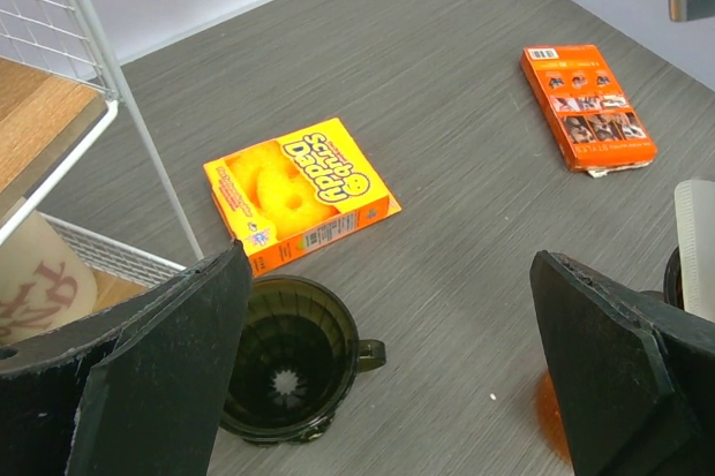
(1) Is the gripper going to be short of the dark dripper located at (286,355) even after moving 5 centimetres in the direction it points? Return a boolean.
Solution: true
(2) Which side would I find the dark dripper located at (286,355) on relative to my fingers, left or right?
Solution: left
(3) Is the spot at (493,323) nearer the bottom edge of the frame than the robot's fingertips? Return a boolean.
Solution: true
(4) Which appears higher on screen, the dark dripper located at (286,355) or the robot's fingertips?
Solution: the robot's fingertips
